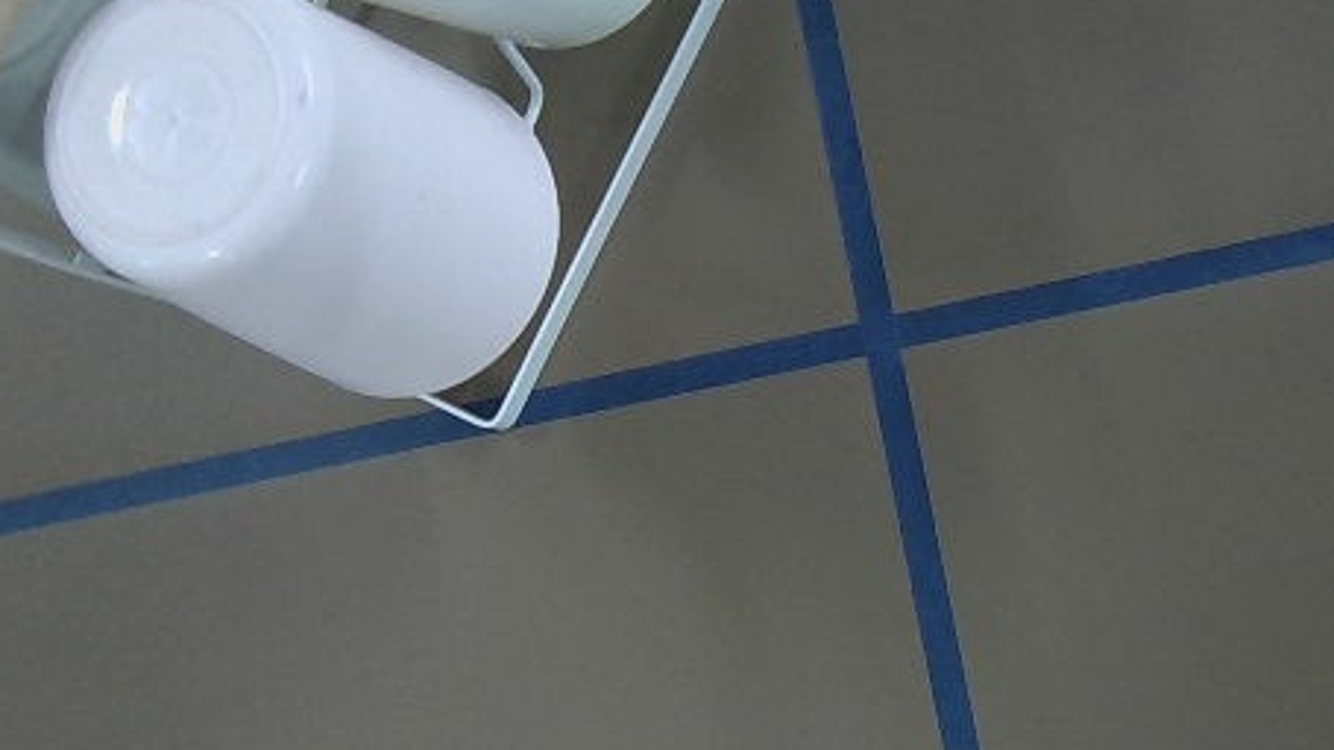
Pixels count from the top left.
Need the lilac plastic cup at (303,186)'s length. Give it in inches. Approx. 3.9 in.
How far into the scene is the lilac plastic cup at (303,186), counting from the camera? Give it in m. Approx. 0.236 m.
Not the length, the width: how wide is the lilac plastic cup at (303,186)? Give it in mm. Approx. 62 mm.
